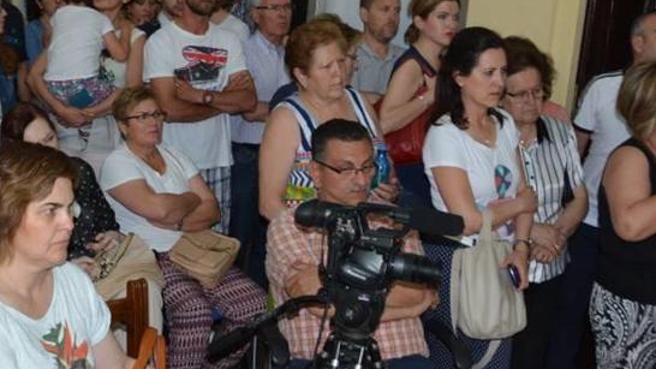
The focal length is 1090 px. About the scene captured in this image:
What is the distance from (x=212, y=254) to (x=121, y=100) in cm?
66

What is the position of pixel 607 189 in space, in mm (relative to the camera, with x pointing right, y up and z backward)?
(855, -15, -3323)

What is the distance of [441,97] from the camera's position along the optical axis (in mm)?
3528

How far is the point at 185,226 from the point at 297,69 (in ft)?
2.53

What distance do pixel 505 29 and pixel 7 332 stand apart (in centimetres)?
343

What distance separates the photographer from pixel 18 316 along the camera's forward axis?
2.20 metres

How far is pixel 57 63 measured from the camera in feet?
16.1

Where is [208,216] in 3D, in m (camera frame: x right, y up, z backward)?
(-0.45, -0.12, -4.08)

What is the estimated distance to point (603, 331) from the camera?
3.37 m

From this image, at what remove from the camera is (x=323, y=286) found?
260 cm

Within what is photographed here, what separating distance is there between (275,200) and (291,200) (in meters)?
0.07

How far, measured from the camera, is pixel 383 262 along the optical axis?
96.6 inches

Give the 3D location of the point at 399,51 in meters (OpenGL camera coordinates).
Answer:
(0.34, 0.63, -5.15)

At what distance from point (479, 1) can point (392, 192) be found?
1.90 meters

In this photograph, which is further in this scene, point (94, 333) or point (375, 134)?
point (375, 134)

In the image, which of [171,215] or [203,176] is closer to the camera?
[171,215]

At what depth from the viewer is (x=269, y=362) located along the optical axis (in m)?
2.99

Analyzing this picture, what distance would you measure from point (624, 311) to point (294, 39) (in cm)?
139

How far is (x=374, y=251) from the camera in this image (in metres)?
2.46

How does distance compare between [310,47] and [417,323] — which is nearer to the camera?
[417,323]

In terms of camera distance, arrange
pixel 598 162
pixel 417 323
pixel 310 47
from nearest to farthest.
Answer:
pixel 417 323 < pixel 310 47 < pixel 598 162

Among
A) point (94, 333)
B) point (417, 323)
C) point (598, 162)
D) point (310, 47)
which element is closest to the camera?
point (94, 333)

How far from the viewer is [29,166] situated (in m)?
2.24
